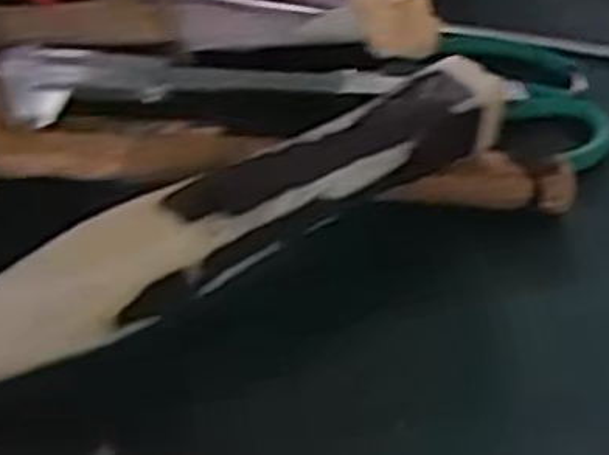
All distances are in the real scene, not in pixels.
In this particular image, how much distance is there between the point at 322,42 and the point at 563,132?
0.121 m

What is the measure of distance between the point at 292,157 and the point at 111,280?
80mm

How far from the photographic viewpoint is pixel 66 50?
42.6 centimetres

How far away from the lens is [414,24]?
483mm

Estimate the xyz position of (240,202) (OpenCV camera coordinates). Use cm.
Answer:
(-2.1, -0.8, 33.2)

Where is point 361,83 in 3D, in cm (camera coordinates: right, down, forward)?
(2.5, -6.3, 44.4)

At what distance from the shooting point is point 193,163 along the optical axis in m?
0.385

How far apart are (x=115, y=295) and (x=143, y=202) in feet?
0.112

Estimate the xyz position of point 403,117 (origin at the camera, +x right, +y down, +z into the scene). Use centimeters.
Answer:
(3.6, -4.0, 36.7)

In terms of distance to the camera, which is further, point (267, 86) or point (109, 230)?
point (267, 86)

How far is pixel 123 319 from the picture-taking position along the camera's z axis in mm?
315

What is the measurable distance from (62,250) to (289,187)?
0.078 m

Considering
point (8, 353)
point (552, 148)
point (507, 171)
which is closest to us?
point (8, 353)

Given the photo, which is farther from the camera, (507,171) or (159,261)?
(507,171)

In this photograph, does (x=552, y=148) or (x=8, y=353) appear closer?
(x=8, y=353)

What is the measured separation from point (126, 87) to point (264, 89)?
0.058 meters

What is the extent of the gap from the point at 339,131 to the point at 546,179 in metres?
0.094

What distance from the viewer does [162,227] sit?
0.320 meters

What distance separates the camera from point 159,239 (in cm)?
31.7

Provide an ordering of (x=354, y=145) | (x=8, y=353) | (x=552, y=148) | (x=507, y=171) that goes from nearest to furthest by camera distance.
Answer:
(x=8, y=353), (x=354, y=145), (x=507, y=171), (x=552, y=148)

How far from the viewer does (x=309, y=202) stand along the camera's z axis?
1.126 feet

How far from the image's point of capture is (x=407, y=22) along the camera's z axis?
482 mm

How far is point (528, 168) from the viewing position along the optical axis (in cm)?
40.3
